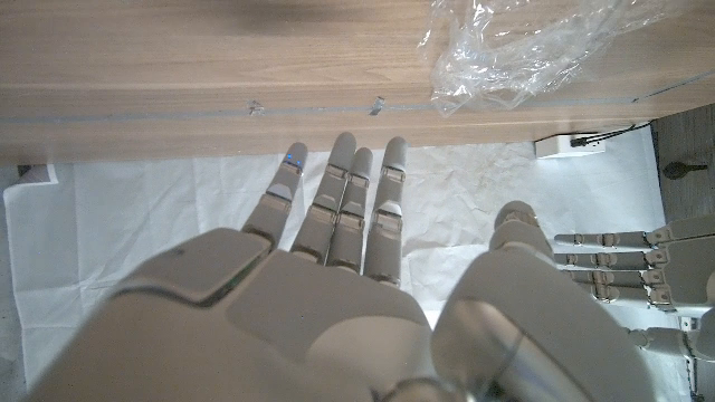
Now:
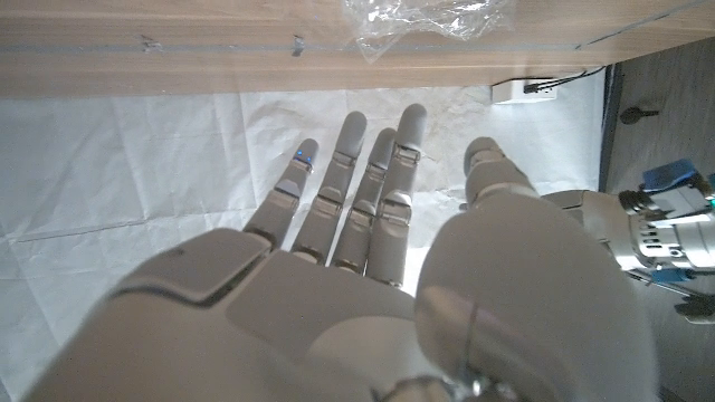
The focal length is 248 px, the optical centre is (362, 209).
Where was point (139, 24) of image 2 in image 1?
[258, 91]
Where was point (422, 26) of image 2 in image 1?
[501, 83]
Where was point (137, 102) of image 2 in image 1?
[214, 161]
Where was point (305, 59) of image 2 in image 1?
[377, 119]
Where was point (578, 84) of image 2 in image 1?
[624, 137]
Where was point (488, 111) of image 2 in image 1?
[534, 165]
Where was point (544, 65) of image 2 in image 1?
[590, 120]
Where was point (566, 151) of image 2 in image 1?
[624, 203]
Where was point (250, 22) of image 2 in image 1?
[348, 86]
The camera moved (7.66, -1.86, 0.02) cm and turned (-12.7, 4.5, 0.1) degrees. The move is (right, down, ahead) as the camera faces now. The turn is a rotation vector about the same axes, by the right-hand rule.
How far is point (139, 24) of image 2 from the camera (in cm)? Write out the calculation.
Same point in image 1: (258, 91)
Lens distortion: small, but non-square pixels can throw off triangulation
Depth ≈ 24.5 cm
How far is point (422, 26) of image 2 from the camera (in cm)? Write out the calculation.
Same point in image 1: (501, 83)
Lens distortion: small, but non-square pixels can throw off triangulation
Depth ≈ 27.7 cm
